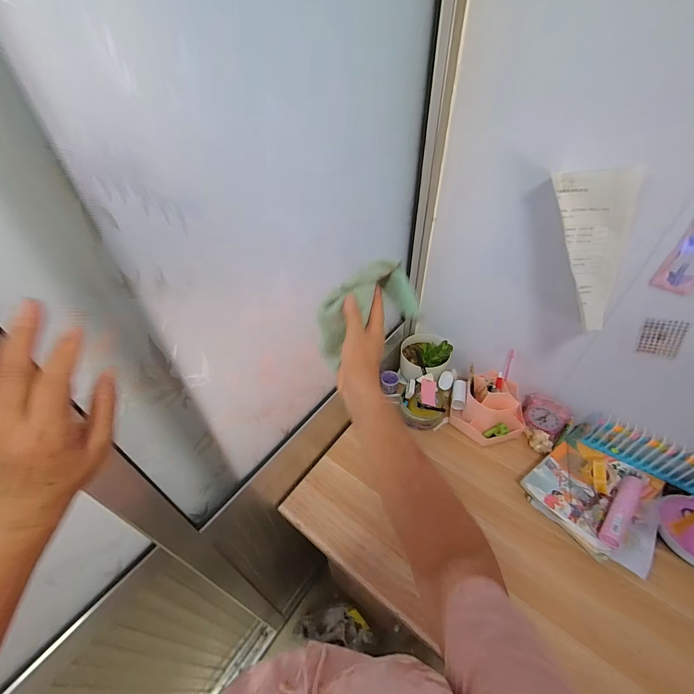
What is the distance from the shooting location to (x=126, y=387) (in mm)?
347

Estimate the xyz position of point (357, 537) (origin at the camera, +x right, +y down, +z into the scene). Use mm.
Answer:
(22, 412, 713)

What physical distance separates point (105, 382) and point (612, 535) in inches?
34.02

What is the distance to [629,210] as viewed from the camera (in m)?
0.539

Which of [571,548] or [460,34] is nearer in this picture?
[460,34]

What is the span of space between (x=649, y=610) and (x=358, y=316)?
75.6cm

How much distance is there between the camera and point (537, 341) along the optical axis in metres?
0.753

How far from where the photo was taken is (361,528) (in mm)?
724

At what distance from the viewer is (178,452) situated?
1.475 feet

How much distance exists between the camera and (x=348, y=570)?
0.641 metres

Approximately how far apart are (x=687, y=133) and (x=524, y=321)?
0.393 meters

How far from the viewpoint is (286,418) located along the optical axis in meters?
0.642

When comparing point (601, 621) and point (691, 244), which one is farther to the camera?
point (601, 621)

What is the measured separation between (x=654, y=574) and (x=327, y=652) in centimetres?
67.1

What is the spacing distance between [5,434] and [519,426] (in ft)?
2.902

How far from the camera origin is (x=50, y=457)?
232 millimetres

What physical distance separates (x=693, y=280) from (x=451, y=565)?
1.984ft

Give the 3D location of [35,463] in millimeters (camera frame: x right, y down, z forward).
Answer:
(-215, 80, 227)

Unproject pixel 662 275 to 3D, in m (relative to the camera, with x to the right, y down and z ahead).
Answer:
(0.545, -0.123, 0.569)

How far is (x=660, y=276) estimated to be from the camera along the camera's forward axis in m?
0.571

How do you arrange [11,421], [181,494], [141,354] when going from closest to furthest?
[11,421]
[141,354]
[181,494]

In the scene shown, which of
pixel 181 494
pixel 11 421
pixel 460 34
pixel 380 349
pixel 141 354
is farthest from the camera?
pixel 460 34

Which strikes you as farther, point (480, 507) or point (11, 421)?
point (480, 507)
